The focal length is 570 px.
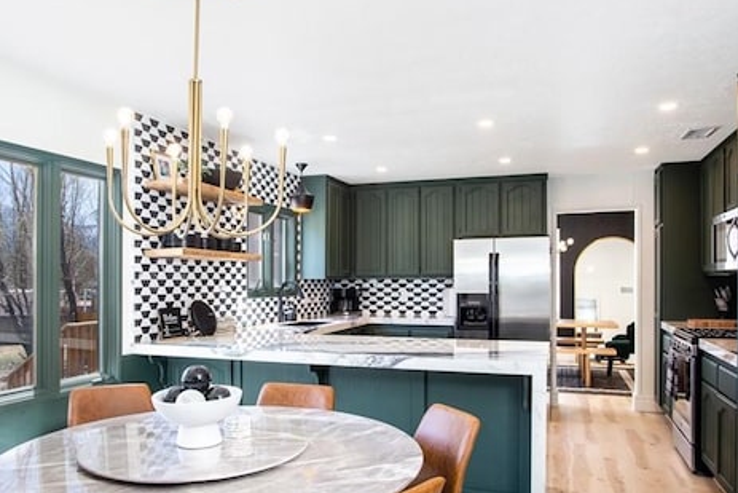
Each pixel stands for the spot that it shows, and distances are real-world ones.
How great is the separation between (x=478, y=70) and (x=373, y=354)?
5.32 feet

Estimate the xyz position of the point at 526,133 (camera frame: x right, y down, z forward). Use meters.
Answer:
(1.17, -0.84, 4.46)

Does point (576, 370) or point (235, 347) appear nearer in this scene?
point (235, 347)

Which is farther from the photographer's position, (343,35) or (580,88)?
(580,88)

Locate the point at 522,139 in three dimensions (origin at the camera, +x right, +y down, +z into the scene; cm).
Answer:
(118, -83, 466)

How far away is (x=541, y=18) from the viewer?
251cm

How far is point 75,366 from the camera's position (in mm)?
3280

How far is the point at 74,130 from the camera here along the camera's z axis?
10.7ft

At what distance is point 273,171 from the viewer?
5450 millimetres

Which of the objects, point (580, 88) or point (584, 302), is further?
point (584, 302)

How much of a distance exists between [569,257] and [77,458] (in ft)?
33.6

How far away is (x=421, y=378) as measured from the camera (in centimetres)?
333

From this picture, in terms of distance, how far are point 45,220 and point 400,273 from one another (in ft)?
13.2

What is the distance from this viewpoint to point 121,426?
2.18 meters

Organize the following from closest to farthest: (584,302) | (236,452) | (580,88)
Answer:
(236,452) < (580,88) < (584,302)

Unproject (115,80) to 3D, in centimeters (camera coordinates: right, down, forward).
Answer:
(-139, -90, 307)

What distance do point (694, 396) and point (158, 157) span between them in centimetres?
387

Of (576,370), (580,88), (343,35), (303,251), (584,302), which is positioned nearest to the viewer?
(343,35)

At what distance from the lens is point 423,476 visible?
217 centimetres

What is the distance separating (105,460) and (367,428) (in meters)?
0.95

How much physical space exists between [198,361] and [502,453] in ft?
6.37

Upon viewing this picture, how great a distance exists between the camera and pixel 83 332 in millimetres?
3361

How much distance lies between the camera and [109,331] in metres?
3.47
